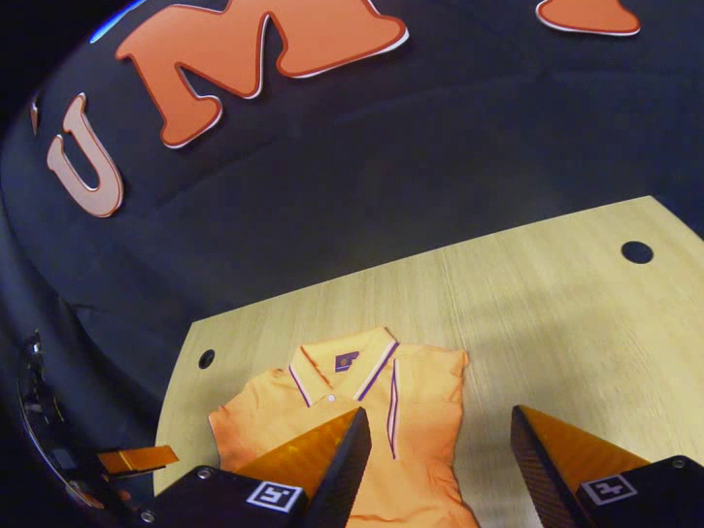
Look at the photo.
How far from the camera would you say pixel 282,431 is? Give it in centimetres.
36.3 cm
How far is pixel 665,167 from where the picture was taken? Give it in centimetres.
30.9 cm
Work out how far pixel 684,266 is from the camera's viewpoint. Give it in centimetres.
25.0 cm
